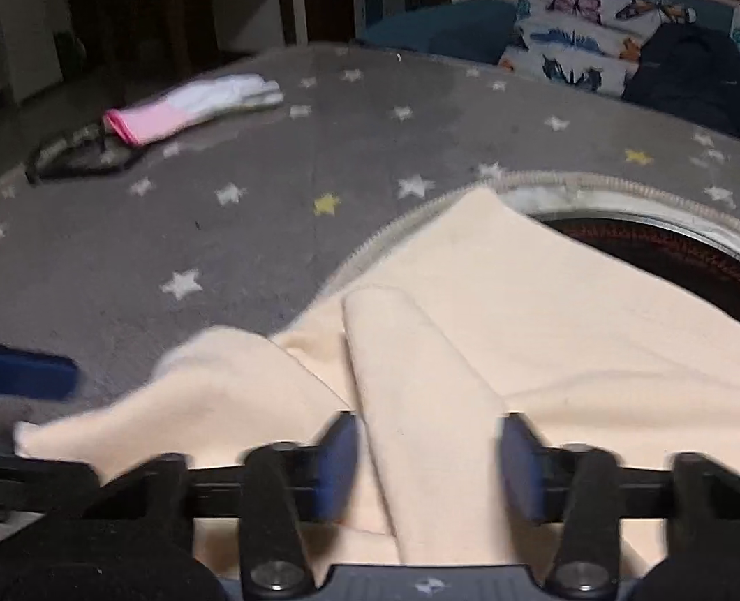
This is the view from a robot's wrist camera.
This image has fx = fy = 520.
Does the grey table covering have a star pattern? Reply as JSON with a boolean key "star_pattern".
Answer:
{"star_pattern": true}
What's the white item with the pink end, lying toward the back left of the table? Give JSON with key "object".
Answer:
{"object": "glove"}
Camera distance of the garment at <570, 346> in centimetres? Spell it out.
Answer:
Twenty-two centimetres.
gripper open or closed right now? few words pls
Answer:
Open, jaws apart
